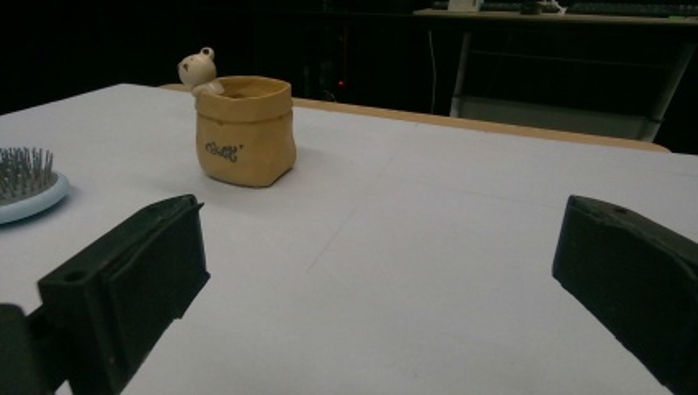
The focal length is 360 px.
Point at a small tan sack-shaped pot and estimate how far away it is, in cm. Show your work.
Position in the image: (246, 144)
Endpoints: (198, 131), (292, 131)
Apparent size = 292 - 198 = 94 px
Real size ≈ 7.6 cm
Distance = focal length × real size / apparent size = 360 × 7.6 / 94 = 29.1 cm
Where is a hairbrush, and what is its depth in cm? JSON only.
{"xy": [32, 185], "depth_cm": 26.7}
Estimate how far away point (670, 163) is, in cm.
34.6
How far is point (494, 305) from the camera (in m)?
0.195
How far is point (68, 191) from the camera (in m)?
0.296
